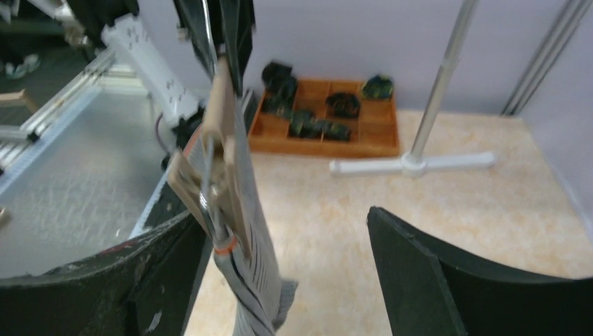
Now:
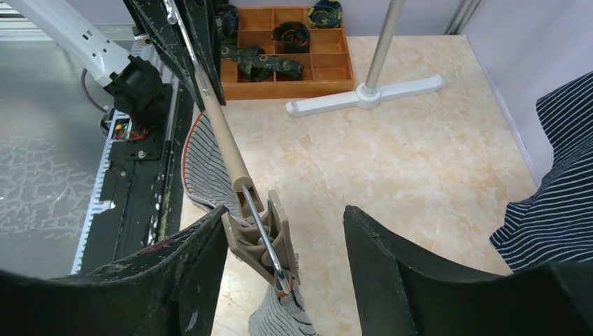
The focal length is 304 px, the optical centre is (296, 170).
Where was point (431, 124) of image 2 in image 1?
[480, 200]
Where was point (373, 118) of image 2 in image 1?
[417, 187]
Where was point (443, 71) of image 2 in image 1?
[496, 149]
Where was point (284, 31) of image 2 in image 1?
[336, 100]
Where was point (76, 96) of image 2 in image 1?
[149, 137]
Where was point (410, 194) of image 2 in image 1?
hidden
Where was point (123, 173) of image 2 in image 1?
[168, 208]
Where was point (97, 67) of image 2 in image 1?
[170, 111]
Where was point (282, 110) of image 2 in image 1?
[326, 169]
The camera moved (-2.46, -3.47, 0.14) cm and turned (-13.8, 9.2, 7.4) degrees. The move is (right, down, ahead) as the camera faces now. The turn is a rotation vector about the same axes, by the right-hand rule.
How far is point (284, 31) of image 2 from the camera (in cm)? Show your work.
In image 1: (336, 100)
Lens distortion: small
Without the rotation = (336, 100) rotated by (13.8, -9.2, -7.4) degrees = (273, 16)
Disparity in y = 16 - 31 = -15 px
Pixels from centre = 16 - 170 = -154 px
Depth = (focal length · move down - pixels from centre · move ahead) / disparity = (304 · (-3.47) - (-154) · 0.14) / (-15) = (-1054.88 - (-21.56)) / (-15) = -1033.32 / (-15) = 68.9 cm
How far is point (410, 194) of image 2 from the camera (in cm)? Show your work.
In image 1: hidden, so can't triangulate
Depth by eye ≈ 58.7 cm
